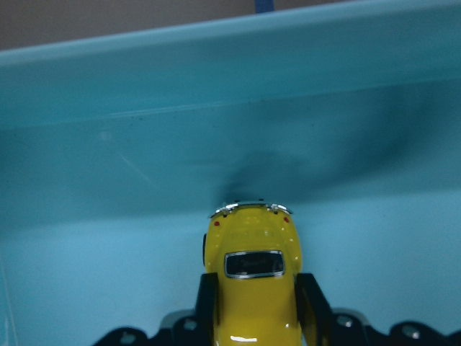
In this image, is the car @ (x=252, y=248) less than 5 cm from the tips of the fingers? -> yes
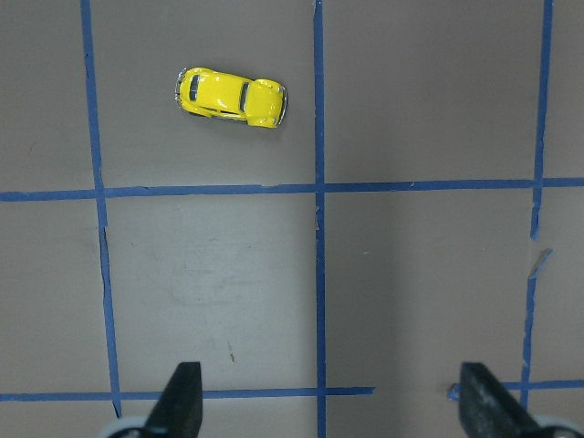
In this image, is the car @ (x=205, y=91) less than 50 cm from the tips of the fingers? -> yes
